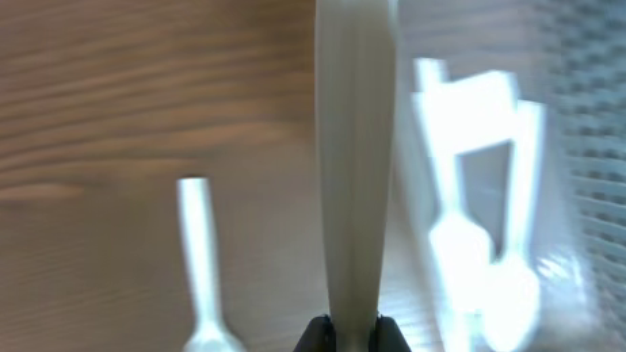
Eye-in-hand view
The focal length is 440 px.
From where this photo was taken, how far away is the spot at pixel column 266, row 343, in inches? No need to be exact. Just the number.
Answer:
12
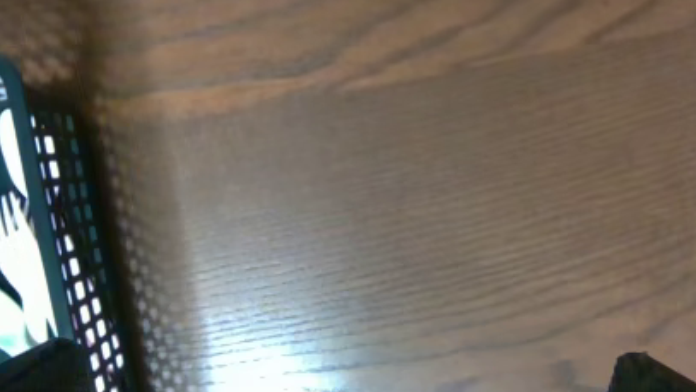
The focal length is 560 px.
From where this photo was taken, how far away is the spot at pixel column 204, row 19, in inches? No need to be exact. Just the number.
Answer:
12
